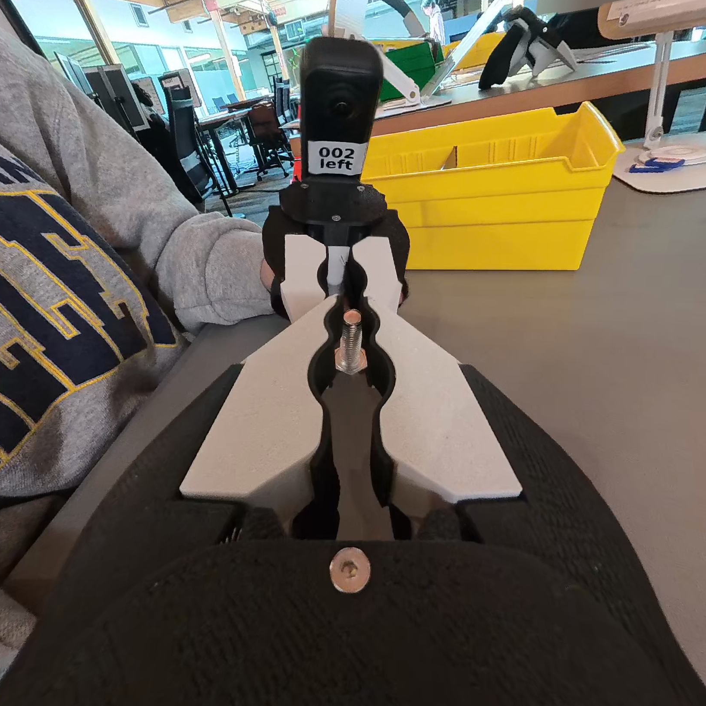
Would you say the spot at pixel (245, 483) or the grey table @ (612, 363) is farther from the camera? grey table @ (612, 363)
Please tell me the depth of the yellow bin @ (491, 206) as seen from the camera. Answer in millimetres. 288
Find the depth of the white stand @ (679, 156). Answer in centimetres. 43.3
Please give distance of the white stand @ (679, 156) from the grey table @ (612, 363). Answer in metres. 0.421
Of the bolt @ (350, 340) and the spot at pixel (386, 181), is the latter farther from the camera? Yes
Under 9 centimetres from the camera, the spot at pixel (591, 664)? Yes
